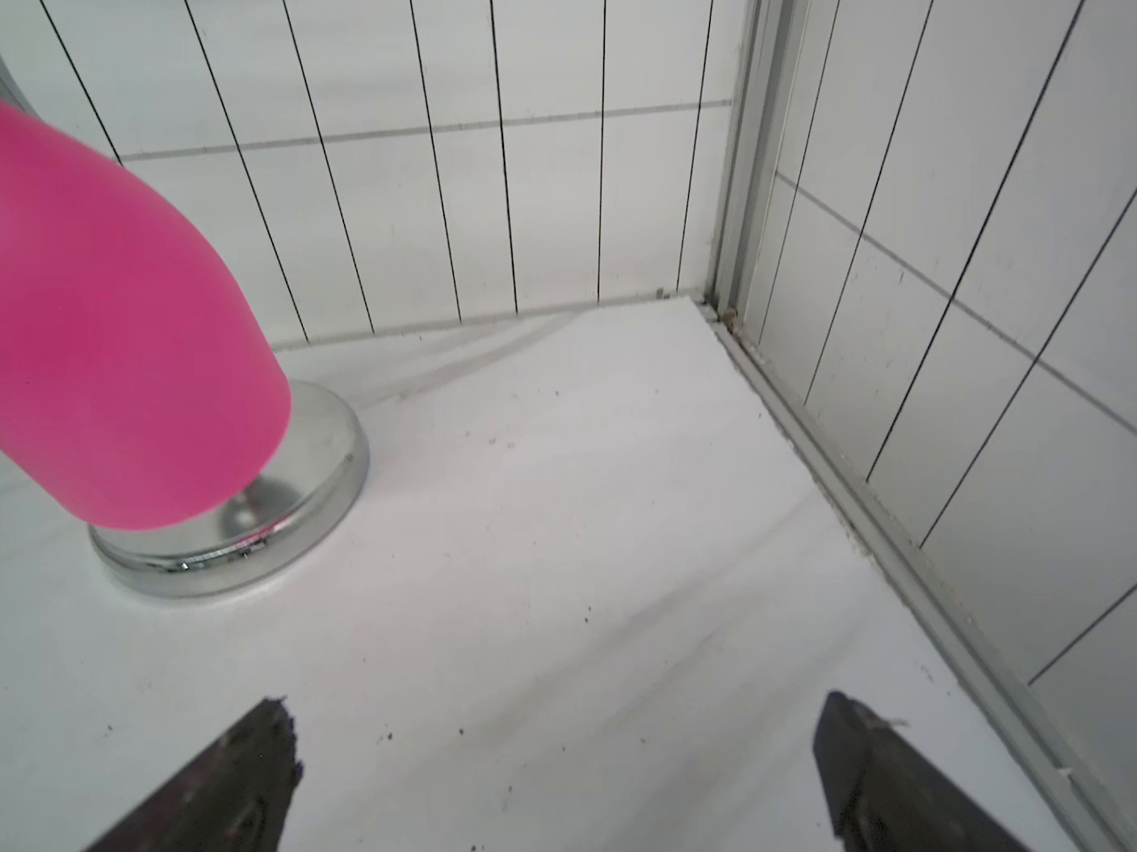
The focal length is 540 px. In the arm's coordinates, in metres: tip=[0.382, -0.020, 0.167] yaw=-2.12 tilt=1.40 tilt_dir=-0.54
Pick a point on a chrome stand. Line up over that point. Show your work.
Chrome stand: pixel (309, 508)
Where the gripper would land: below the image
Gap right in the image ≈ -0.143 m
Gap up in the image ≈ 0.165 m
Image right, in the arm's axes = (cos(yaw), sin(yaw)) = (cos(-2.12), sin(-2.12)) = (-0.522, -0.853)
Image up, in the arm's axes = (-sin(yaw), cos(yaw)) = (0.853, -0.522)
Move = gap right * image right + gap up * image up = -0.143 * (-0.522, -0.853) + 0.165 * (0.853, -0.522) = (0.215, 0.036) m
New position = tip + move = (0.382, -0.020) + (0.215, 0.036) = (0.597, 0.016) m
Distance to move = sqrt(0.215^2 + 0.036^2) = 0.218 m
Lined up before moving (within 0.02 m)? 0.218 >= 0.02, so no
